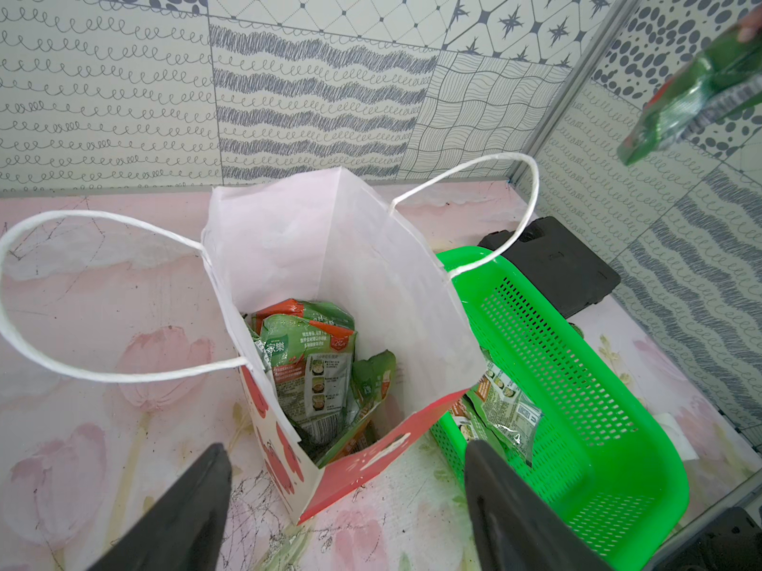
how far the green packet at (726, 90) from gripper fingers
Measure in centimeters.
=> 23.1
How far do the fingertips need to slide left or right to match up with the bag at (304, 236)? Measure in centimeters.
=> left: 4.4
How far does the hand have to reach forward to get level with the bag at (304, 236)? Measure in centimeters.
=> 24.8
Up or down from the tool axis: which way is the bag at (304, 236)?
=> down
